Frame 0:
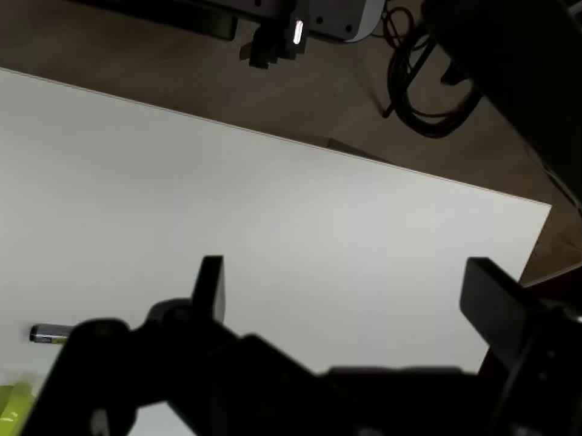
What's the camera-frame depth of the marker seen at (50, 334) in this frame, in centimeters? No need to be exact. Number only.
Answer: 47
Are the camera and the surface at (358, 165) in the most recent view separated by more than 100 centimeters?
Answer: no
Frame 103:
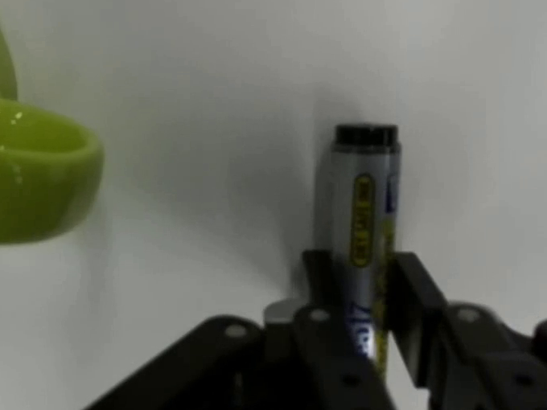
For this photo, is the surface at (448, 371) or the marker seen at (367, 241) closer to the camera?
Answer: surface at (448, 371)
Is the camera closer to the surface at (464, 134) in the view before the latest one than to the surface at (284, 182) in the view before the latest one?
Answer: no
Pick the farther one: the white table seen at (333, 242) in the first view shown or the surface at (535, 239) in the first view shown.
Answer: surface at (535, 239) in the first view shown
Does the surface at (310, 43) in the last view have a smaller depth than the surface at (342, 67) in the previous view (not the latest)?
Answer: yes
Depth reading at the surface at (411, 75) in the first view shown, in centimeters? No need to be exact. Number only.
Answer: 132
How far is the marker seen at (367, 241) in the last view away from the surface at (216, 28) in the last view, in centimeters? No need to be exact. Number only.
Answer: 7
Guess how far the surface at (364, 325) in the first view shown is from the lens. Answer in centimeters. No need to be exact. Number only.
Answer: 60
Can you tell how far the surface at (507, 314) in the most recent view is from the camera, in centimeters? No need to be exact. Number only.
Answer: 18
